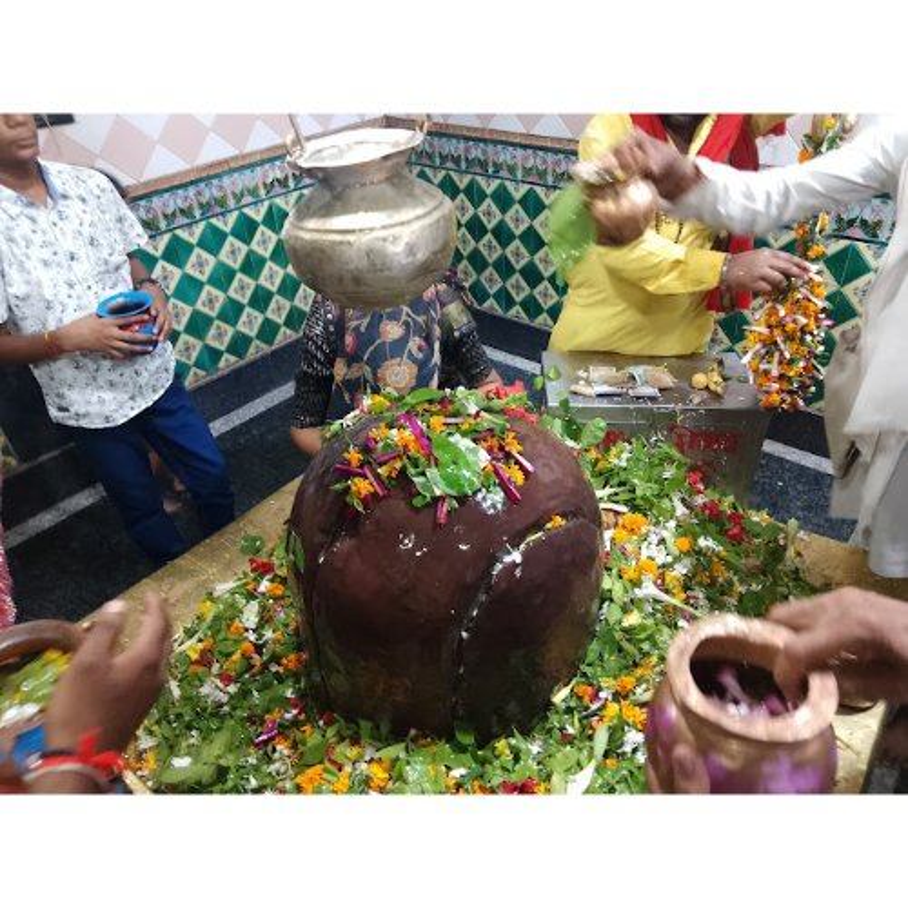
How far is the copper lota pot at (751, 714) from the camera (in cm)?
95.2
